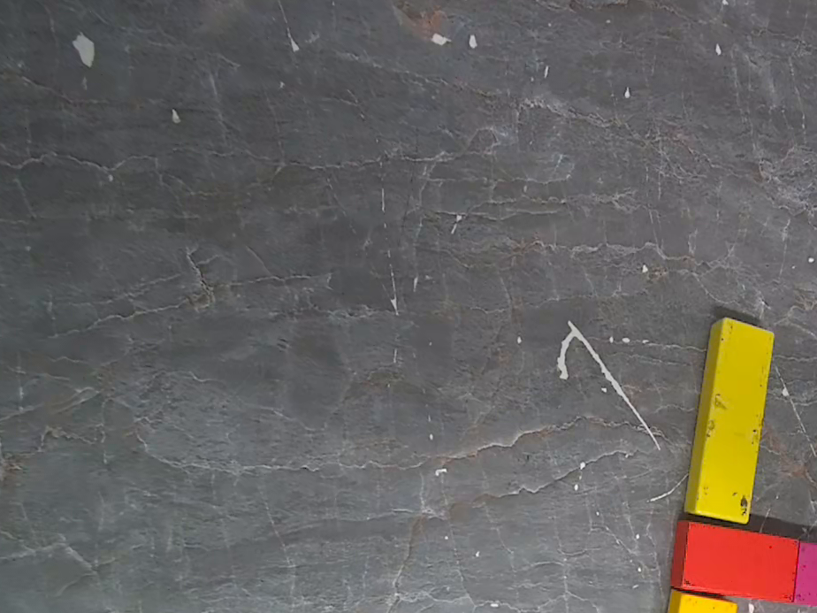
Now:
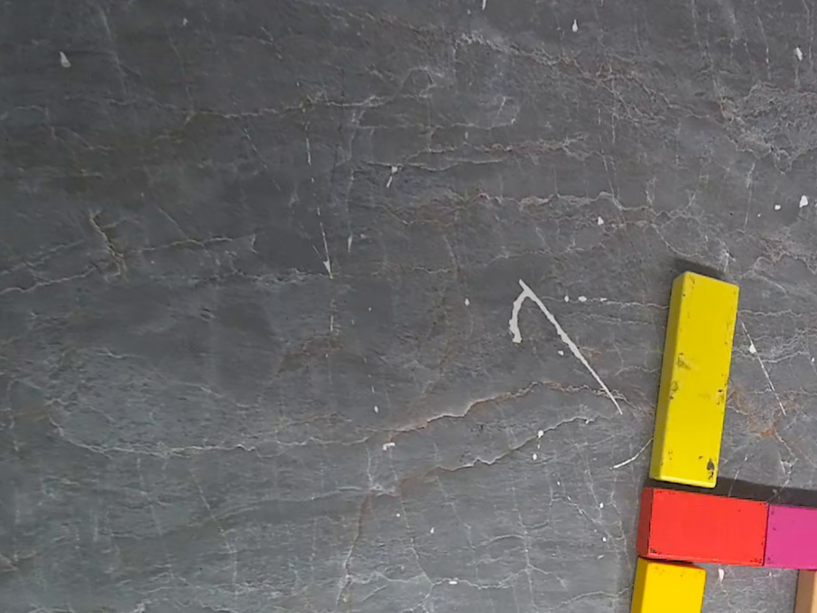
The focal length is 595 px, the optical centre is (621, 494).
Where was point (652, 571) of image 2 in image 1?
[684, 603]
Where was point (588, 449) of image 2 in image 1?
[626, 482]
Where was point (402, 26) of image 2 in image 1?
[472, 92]
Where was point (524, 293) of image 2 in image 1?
[572, 333]
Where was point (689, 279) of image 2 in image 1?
[727, 325]
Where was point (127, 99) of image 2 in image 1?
[227, 151]
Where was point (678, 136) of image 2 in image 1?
[719, 193]
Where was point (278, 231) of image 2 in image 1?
[351, 271]
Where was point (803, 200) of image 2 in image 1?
out of view
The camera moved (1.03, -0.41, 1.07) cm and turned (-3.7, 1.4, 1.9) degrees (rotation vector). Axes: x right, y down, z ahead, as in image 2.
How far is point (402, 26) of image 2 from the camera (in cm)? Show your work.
Same point in image 1: (472, 92)
Lens distortion: small, but non-square pixels can throw off triangulation
Depth by eye ≈ 23.8 cm
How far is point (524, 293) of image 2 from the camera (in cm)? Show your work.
Same point in image 1: (572, 333)
Lens distortion: small, but non-square pixels can throw off triangulation
Depth by eye ≈ 25.6 cm
